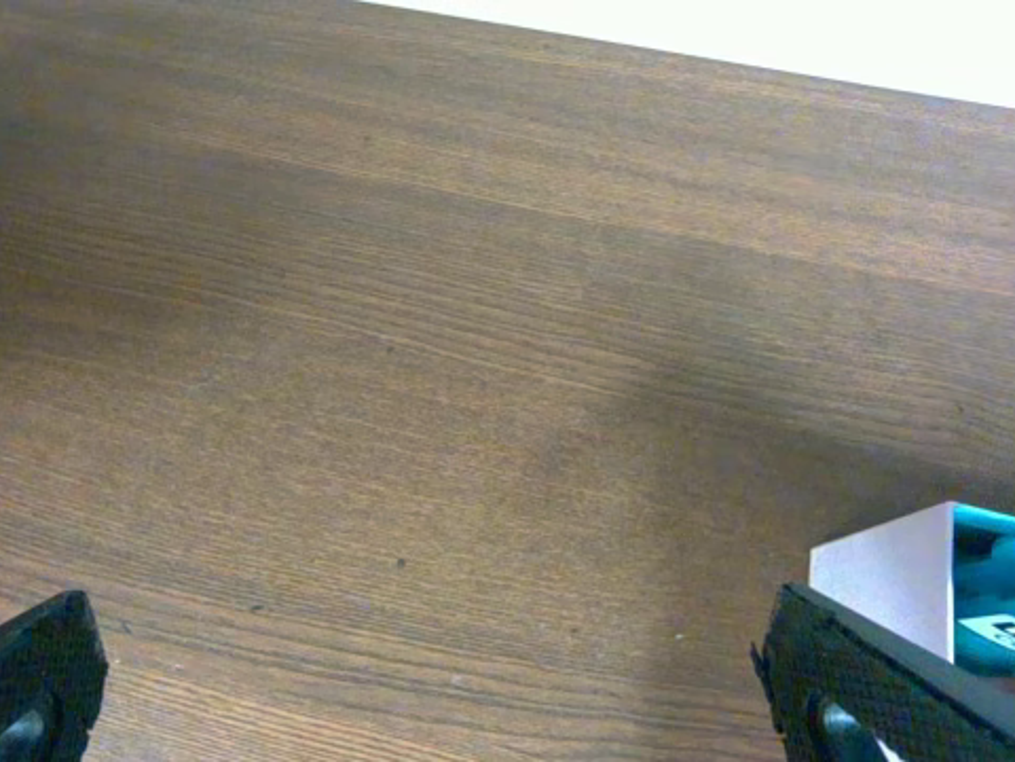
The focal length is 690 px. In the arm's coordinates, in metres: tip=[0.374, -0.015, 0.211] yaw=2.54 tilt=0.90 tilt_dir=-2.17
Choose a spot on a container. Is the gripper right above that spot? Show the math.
Container: at (878, 587)
Going straight down, the gripper lands at: (435, 679)
Offset right in the image ≈ 0.170 m
Offset up in the image ≈ 0.031 m
Image right, in the arm's axes = (cos(yaw), sin(yaw)) = (cos(2.54), sin(2.54)) = (-0.824, 0.566)
Image up, in the arm's axes = (-sin(yaw), cos(yaw)) = (-0.566, -0.824)
Move = offset right · image right + offset up · image up = 0.170 · (-0.824, 0.566) + 0.031 · (-0.566, -0.824) = (-0.158, 0.071) m
Target = tip + move = (0.374, -0.015) + (-0.158, 0.071) = (0.216, 0.056) m
Length of the move = √((-0.158)² + 0.071²) = 0.173 m
Lined up (within 0.02 m)? 0.173 ≥ 0.02, so no
